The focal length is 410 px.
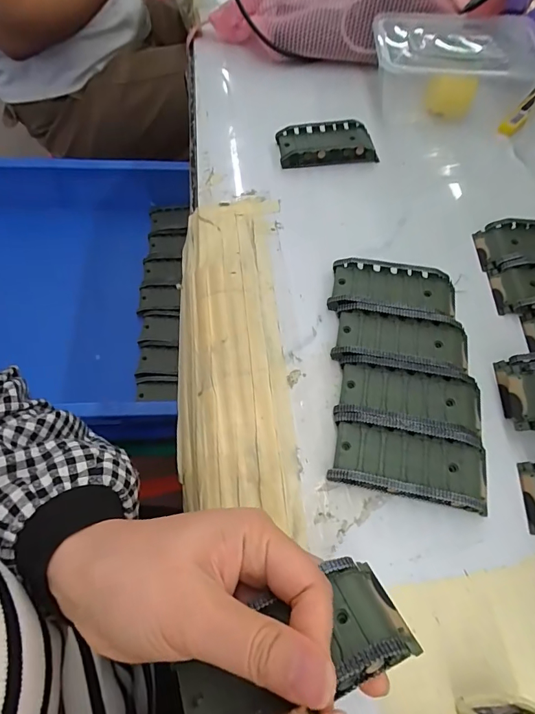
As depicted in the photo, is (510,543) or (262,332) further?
(262,332)

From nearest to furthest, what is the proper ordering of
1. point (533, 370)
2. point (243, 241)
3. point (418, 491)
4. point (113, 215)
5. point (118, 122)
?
point (418, 491), point (533, 370), point (243, 241), point (113, 215), point (118, 122)

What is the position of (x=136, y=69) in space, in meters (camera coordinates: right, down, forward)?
(-0.226, -0.494, 0.707)

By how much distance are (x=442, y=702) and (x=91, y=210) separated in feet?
2.061

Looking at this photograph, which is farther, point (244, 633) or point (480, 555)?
point (480, 555)

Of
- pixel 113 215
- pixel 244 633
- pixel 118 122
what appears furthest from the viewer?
pixel 118 122

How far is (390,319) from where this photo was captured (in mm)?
304

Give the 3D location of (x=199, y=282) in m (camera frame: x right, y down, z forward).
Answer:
(-0.055, -0.060, 0.332)

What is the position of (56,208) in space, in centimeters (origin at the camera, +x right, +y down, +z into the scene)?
(-29.7, -21.0, 58.0)

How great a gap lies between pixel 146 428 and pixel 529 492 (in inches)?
13.84

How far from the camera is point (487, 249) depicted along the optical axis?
1.143ft

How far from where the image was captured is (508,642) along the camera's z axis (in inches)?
8.72

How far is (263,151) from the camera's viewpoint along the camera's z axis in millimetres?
412

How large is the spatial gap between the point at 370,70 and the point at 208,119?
0.673ft

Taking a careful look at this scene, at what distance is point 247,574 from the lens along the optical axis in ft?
0.584

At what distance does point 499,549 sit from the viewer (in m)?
0.242

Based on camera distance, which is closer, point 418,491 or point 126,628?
point 126,628

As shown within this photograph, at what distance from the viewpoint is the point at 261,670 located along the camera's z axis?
144 mm

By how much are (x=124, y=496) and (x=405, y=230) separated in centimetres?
30.8

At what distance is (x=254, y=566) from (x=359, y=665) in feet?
0.173

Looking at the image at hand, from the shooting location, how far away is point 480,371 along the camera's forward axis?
0.295 meters

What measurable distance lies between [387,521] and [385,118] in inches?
15.81

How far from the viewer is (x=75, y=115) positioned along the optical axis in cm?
70.6
